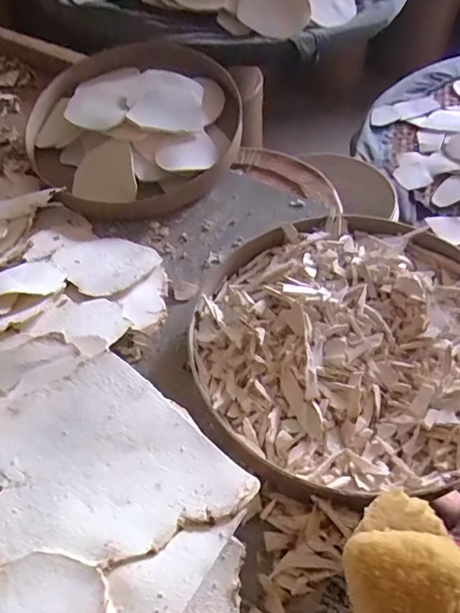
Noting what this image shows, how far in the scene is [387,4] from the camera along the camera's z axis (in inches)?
34.37

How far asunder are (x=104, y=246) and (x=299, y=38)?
1.995 ft

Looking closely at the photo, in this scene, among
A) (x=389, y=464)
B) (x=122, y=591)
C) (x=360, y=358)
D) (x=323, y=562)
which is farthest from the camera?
(x=360, y=358)

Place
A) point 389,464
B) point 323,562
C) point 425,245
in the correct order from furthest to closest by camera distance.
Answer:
point 425,245
point 389,464
point 323,562

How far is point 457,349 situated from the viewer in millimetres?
417

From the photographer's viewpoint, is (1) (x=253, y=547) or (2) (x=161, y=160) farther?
(2) (x=161, y=160)

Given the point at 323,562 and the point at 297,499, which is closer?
the point at 323,562

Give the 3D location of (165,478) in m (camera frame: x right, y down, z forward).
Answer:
(-0.045, 0.122, 0.322)

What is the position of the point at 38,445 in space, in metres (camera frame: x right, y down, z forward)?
(-0.139, 0.101, 0.331)

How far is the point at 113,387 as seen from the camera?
0.358m

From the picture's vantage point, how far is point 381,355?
41.4 centimetres

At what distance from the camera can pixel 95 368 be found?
373 millimetres

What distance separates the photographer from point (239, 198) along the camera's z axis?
610 millimetres

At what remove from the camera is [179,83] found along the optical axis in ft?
2.112

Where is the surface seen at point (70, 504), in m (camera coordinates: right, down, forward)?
(-0.107, 0.132, 0.305)

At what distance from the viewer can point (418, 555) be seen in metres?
0.220

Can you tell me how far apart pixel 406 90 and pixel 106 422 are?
39.20 inches

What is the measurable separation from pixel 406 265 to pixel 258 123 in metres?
1.028

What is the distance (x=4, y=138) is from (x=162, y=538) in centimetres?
66.6

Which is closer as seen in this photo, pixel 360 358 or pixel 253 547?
pixel 253 547

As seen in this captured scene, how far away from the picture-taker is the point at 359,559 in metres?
0.226

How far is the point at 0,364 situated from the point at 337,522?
0.297m
